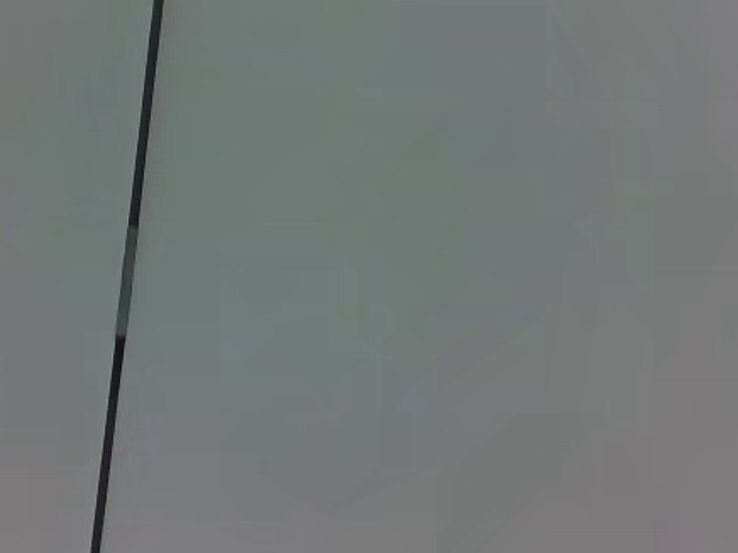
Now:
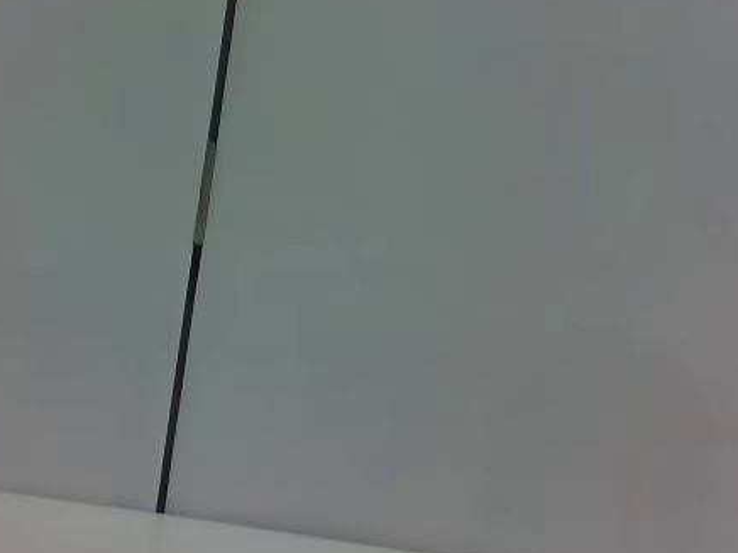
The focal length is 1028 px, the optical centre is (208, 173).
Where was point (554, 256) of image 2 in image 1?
[497, 337]
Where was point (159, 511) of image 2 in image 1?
out of view
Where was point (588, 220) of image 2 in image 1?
[530, 299]
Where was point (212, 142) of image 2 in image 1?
[134, 226]
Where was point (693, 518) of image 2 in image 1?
out of view
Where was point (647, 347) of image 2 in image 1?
[597, 432]
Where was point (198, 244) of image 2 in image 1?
[121, 336]
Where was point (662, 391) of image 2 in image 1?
[615, 478]
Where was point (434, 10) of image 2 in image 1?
[363, 83]
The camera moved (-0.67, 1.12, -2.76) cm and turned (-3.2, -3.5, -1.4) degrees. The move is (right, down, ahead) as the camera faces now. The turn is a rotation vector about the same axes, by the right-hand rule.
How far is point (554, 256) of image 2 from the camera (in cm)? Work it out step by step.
Same point in image 1: (497, 337)
Lens distortion: small
Without the rotation = (497, 337) rotated by (3.2, 3.5, 1.4) degrees = (560, 289)
Parallax in y = 289 - 256 = 33 px
Pixels from centre = 289 - 173 = 116 px
Depth = (focal length * move down - pixels from centre * move ahead) / parallax = (1028 * 1.12 - 116 * (-2.76)) / 33 = (1151.36 - (-320.16)) / 33 = 1471.52 / 33 = 44.6 cm
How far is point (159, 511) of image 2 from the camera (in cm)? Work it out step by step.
Same point in image 1: out of view, so can't triangulate
Depth ~ 45.9 cm
